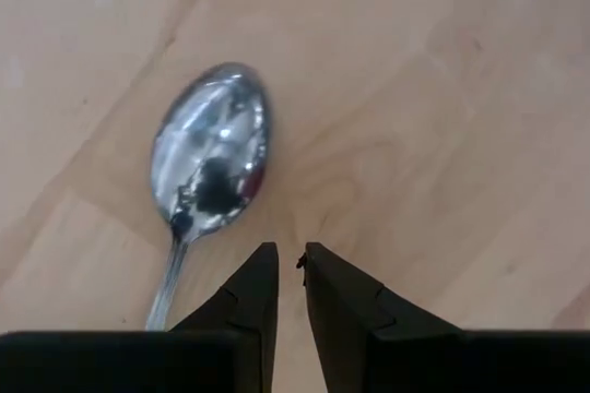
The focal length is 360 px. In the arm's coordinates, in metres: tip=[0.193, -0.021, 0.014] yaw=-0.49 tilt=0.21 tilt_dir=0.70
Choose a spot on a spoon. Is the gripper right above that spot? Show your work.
Spoon: pixel (212, 140)
Spot straight below the gripper: (276, 239)
Offset right in the image ~ -0.023 m
Offset up in the image ~ 0.037 m
Image right, in the arm's axes = (cos(yaw), sin(yaw)) = (cos(-0.49), sin(-0.49)) = (0.882, -0.471)
Image up, in the arm's axes = (-sin(yaw), cos(yaw)) = (0.471, 0.882)
Move = offset right * image right + offset up * image up = -0.023 * (0.882, -0.471) + 0.037 * (0.471, 0.882) = (-0.003, 0.043) m
Goal = tip + move = (0.193, -0.021) + (-0.003, 0.043) = (0.190, 0.022) m
Length of the move = sqrt((-0.003)**2 + 0.043**2) = 0.043 m
Lined up (within 0.02 m)? 0.043 >= 0.02, so no
